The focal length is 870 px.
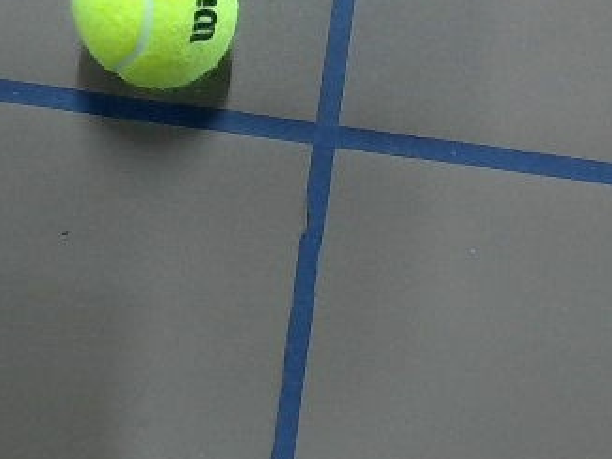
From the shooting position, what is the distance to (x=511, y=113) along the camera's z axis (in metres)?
0.403

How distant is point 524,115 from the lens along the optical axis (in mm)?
403

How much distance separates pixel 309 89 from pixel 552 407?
0.179 metres

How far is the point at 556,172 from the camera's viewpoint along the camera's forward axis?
404 millimetres

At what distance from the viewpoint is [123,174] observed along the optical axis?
1.263ft

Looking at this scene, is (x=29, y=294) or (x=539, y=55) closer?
(x=29, y=294)

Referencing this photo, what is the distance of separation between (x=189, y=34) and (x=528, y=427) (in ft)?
0.745

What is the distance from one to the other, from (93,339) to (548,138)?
224mm

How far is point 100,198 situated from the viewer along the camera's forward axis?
384 mm

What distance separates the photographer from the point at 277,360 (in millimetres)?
388

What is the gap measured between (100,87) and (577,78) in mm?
217

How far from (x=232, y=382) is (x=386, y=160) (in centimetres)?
12.1

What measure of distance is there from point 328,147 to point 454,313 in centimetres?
9.3

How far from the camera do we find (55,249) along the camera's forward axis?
0.381 meters

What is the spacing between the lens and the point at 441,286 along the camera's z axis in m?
0.396

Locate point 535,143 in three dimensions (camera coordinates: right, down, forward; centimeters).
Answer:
(10.4, -3.9, 40.3)

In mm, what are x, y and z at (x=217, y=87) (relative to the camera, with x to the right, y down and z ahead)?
(-40, -64, 390)

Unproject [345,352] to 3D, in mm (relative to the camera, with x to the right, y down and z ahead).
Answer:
(17, 55, 391)

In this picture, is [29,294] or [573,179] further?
[573,179]

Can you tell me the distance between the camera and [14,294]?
378 millimetres
